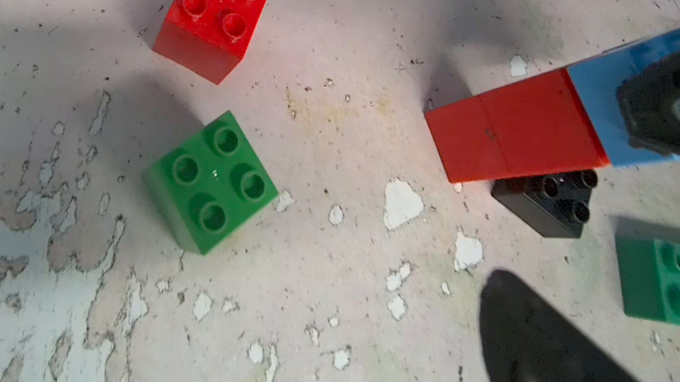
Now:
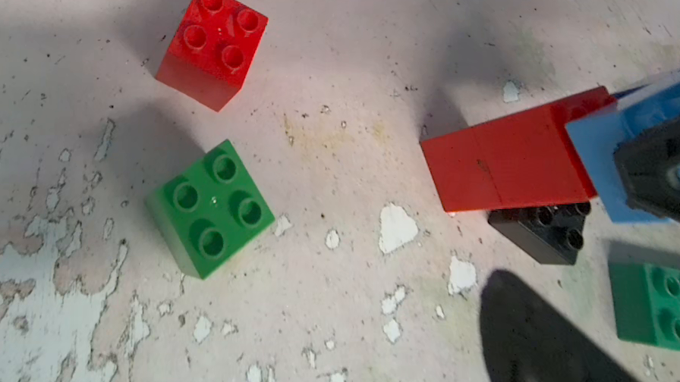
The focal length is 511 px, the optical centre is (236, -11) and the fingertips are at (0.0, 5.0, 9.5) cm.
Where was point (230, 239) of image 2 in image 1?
[232, 214]
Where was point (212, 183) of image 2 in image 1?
[212, 155]
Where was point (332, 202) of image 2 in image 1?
[336, 177]
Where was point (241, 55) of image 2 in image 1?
[243, 24]
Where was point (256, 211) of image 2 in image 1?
[258, 184]
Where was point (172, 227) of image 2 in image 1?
[171, 202]
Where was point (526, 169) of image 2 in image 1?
[534, 136]
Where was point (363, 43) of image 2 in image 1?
[368, 15]
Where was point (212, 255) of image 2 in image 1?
[213, 230]
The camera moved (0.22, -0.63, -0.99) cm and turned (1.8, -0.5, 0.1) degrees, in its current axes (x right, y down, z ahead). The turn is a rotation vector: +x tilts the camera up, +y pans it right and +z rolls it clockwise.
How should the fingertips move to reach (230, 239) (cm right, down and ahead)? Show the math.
Same point in image 1: (232, 214)
Lens distortion: small
With the camera's turn undone = (232, 214) rotated by (-1.8, 0.5, -0.1) degrees = (237, 233)
Parallax in x = 237 - 230 = 7 px, too small to triangulate
Depth ~ 17.5 cm
Right of the camera ~ -0.2 cm
Down from the camera ~ 8.0 cm
From the fingertips = (right, down, depth) - fingertips = (-0.2, 8.0, 17.5) - (0.0, 5.0, 9.5) = (-0.2, 3.0, 8.0) cm
If I closed now, would that point be between the fingertips? no
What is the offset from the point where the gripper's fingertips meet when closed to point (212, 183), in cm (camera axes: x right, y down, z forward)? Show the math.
Same point in image 1: (212, 155)
Lens distortion: small, but non-square pixels can throw off triangulation
Depth ~ 18.1 cm
Right of the camera ~ -0.8 cm
Down from the camera ~ 6.4 cm
From the fingertips = (right, down, depth) - fingertips = (-0.8, 6.4, 18.1) - (0.0, 5.0, 9.5) = (-0.8, 1.4, 8.6) cm
If I closed now, would that point be between the fingertips? no
